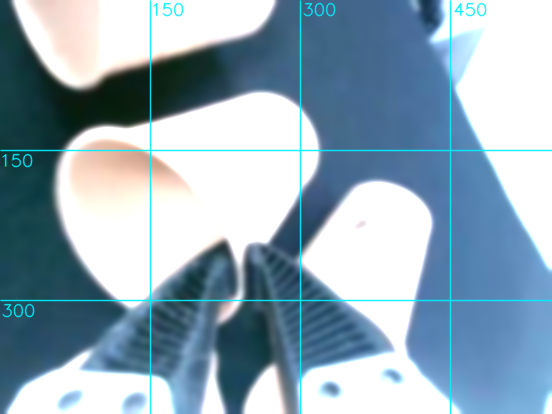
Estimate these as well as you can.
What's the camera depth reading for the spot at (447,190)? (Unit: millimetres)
322 mm
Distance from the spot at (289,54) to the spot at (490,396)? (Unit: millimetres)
345 mm
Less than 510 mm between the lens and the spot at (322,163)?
yes
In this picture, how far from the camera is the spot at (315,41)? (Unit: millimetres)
244 mm
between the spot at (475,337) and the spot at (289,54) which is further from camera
the spot at (475,337)
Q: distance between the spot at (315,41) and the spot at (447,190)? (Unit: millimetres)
167 mm
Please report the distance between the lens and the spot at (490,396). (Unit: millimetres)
353 mm
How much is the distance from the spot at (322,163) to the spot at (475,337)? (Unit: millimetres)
224 mm
